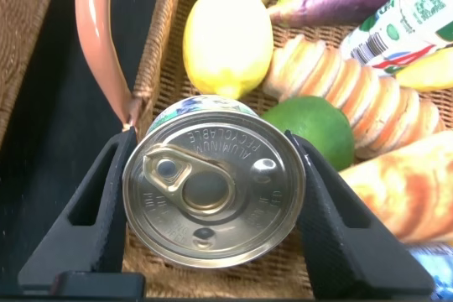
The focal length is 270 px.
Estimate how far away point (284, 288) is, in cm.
19.3
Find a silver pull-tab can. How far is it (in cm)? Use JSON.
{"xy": [214, 193], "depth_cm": 10.5}
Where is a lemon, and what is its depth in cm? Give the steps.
Position in the image: (227, 38)
Edge pixels: (183, 49), (273, 49)
Size in pixels = 273 − 183 = 90 px
True size ≈ 6.0 cm
Depth = focal length × true size ÷ size in pixels = 270 × 6.0 ÷ 90 = 18.0 cm
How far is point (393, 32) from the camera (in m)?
0.190
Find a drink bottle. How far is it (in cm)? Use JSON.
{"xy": [399, 24], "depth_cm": 18.4}
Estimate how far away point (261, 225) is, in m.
0.109
